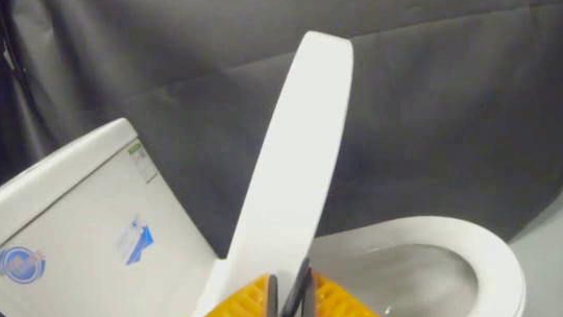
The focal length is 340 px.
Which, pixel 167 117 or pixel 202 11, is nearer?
pixel 202 11

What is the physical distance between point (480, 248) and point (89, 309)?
0.502 meters

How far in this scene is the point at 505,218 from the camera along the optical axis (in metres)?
0.791

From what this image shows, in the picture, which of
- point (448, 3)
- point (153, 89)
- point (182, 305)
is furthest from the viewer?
point (153, 89)

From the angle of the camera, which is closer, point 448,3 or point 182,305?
point 182,305

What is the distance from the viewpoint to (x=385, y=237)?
1.622ft

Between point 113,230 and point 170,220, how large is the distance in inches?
4.77

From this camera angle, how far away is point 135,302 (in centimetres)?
36.8

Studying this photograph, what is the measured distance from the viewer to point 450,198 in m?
0.779

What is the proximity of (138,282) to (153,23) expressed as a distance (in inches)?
24.73

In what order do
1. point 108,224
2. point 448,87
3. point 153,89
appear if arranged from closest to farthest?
1. point 108,224
2. point 448,87
3. point 153,89

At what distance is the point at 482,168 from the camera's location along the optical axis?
0.730 metres

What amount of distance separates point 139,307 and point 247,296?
34.0 centimetres

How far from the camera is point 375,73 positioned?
2.230 ft

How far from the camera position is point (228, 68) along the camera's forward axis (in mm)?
718

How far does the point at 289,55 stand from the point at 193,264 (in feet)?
1.640

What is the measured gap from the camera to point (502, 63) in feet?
1.986

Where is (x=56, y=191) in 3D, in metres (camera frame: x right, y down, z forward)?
(-0.252, 0.044, 0.323)

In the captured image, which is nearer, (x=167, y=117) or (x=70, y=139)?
(x=70, y=139)

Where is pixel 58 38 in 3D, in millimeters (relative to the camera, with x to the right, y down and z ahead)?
(-544, -330, 654)

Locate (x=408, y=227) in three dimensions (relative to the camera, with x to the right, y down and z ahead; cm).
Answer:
(19.3, 12.3, 49.0)

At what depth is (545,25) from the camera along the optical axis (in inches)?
21.09

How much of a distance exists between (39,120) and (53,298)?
1.822 ft
